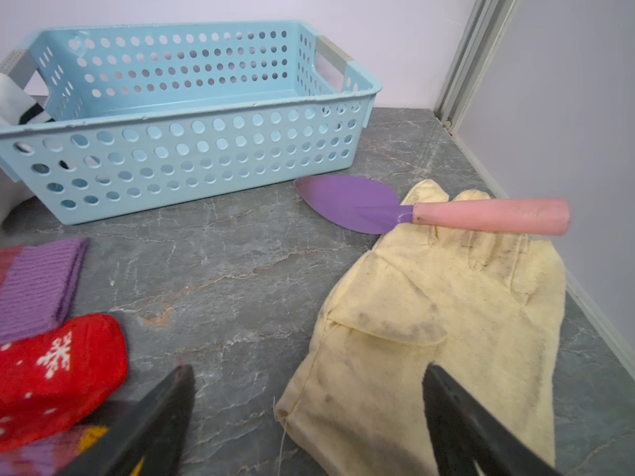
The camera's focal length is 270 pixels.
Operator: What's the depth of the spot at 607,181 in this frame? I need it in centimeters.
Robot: About 24.5 centimeters.
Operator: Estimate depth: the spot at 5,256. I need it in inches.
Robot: That's 7.0 inches.
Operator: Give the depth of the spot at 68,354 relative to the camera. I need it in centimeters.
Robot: 14.5 centimeters from the camera.
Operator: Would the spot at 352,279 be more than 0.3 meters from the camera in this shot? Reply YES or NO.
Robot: NO
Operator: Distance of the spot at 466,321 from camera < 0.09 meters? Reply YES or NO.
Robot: NO
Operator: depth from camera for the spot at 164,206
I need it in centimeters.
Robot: 23.2 centimeters from the camera.
